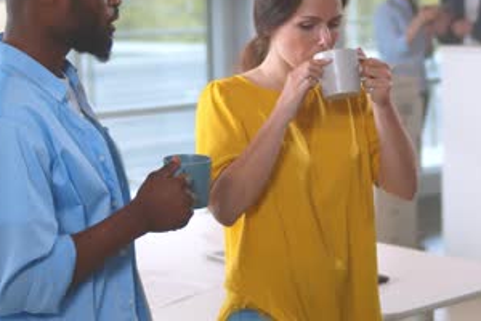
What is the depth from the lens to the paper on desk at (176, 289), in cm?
255.2
